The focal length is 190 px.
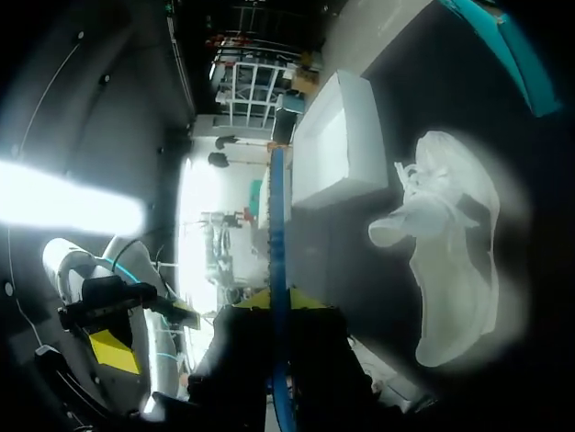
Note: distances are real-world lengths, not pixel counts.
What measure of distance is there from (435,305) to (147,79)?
156.57 inches

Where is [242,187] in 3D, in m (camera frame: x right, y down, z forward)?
(-1.058, -0.674, 4.403)

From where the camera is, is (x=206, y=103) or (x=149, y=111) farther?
(x=206, y=103)

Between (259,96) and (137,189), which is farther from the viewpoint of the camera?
(259,96)

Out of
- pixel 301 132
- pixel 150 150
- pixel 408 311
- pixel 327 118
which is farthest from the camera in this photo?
pixel 150 150

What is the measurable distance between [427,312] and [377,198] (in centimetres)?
27.5

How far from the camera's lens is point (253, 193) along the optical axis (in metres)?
1.811

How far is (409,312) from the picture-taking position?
0.862 feet

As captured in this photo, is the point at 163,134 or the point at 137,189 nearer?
the point at 137,189

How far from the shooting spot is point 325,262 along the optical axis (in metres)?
0.623

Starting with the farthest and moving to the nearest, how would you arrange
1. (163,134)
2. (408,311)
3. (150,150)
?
1. (163,134)
2. (150,150)
3. (408,311)

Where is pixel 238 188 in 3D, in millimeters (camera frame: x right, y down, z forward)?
(-1141, -630, 4384)

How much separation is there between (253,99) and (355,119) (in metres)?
4.022

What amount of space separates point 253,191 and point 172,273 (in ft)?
12.058

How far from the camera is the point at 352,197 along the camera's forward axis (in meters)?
0.470

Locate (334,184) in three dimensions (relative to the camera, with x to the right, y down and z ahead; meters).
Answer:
(0.096, -0.064, 0.383)

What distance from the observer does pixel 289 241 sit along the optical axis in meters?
1.072

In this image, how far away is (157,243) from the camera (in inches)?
148.32

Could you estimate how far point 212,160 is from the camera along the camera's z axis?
420.9 centimetres

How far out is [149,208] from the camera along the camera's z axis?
141.97 inches

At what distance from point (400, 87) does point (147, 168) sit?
174.38 inches

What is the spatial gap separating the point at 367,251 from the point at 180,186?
182.71 inches

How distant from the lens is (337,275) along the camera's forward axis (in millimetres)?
536
